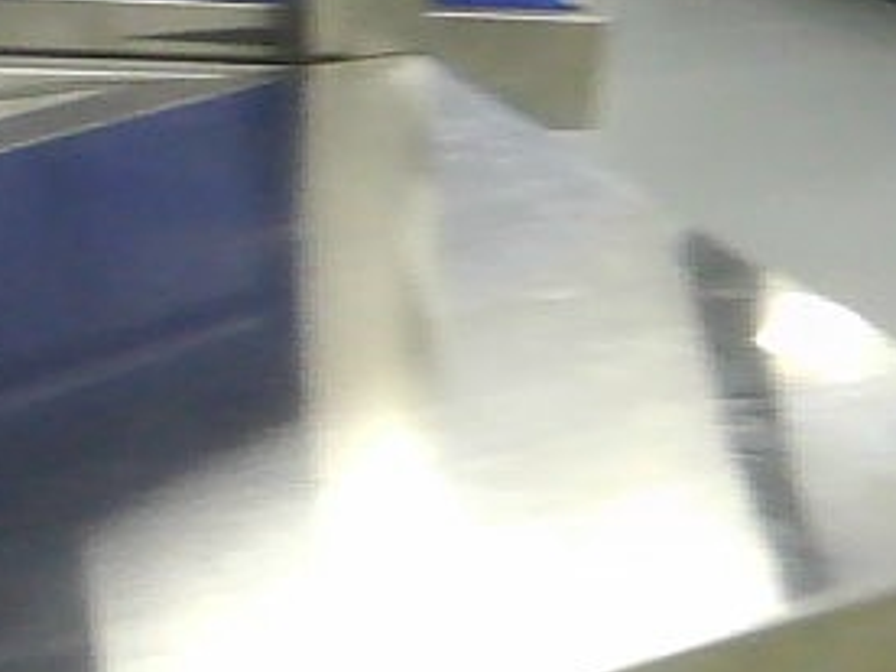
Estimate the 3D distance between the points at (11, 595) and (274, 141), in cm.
57.0
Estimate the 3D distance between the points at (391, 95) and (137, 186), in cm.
15.5
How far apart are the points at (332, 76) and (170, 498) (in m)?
0.507
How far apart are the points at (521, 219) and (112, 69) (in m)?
0.276
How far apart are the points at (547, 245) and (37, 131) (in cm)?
30.9
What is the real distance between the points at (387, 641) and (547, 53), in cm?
62.6
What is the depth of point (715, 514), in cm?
38.9
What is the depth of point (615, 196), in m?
1.016
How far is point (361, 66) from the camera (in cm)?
84.4
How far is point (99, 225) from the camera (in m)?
0.882
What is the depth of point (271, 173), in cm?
90.8
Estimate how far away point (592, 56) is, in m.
0.942
